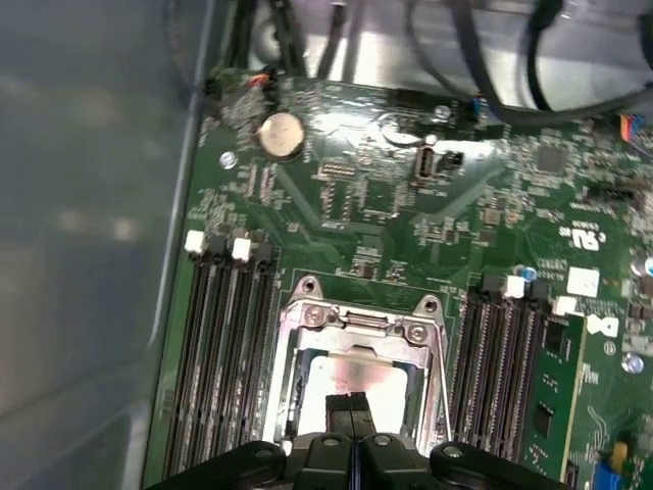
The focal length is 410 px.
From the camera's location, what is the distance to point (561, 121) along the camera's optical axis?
17.7 cm

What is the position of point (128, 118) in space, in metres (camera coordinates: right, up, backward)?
(-0.067, 0.044, -0.137)

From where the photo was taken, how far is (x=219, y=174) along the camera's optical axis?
0.623ft

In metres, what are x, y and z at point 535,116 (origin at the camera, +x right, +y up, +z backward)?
(0.092, 0.058, -0.175)

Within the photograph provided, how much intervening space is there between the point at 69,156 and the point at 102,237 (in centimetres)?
3.0

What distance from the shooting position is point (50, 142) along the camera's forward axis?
0.104m

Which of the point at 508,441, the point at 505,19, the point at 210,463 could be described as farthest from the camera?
the point at 505,19

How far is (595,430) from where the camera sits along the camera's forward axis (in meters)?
0.179

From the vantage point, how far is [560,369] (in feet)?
0.519

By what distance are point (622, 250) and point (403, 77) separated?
130mm

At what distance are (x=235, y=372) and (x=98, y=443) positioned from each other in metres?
0.058

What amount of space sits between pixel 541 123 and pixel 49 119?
0.183 metres

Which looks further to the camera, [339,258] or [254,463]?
[339,258]

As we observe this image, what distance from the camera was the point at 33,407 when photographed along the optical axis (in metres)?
0.112

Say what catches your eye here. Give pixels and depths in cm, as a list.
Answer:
- motherboard (388, 235): 18.6 cm
- cpu cover (278, 388): 18.4 cm

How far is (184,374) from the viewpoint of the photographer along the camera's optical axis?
0.607 feet

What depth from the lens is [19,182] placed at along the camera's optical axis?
0.096m
